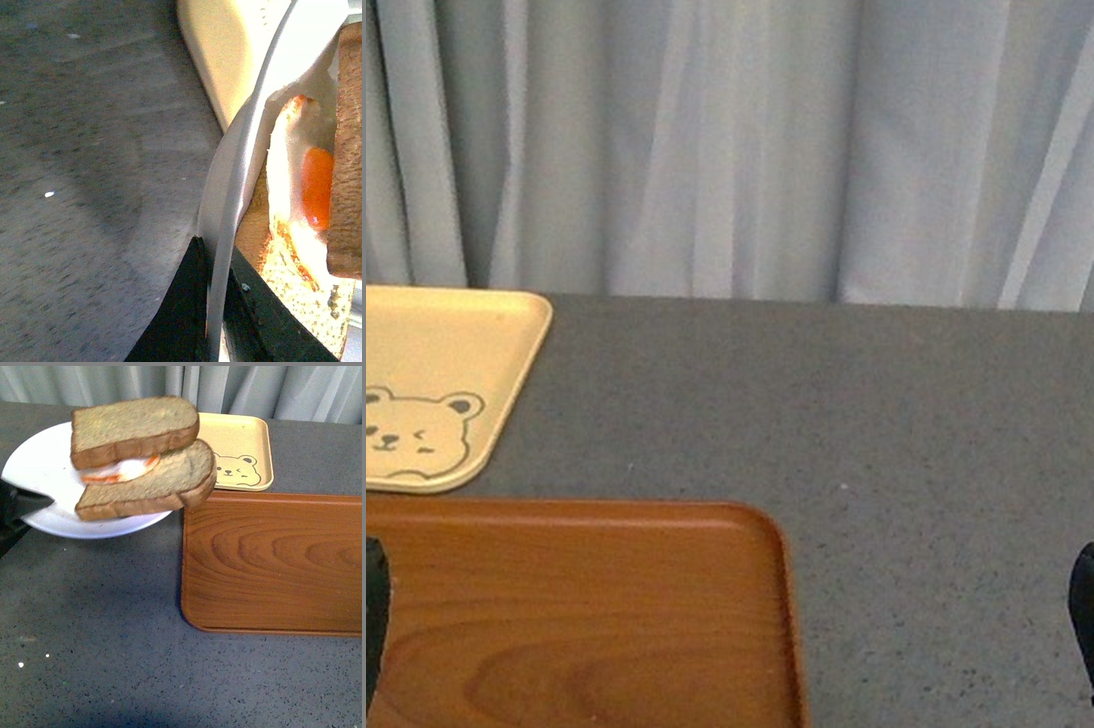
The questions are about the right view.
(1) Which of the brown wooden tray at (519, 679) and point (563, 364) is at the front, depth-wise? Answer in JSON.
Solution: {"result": "brown wooden tray at (519, 679)"}
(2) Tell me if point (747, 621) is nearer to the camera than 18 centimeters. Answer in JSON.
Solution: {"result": false}
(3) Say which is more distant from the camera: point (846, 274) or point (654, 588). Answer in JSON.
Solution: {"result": "point (846, 274)"}
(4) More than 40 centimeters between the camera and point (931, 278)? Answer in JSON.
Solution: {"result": true}
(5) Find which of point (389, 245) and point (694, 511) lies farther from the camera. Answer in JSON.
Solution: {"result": "point (389, 245)"}
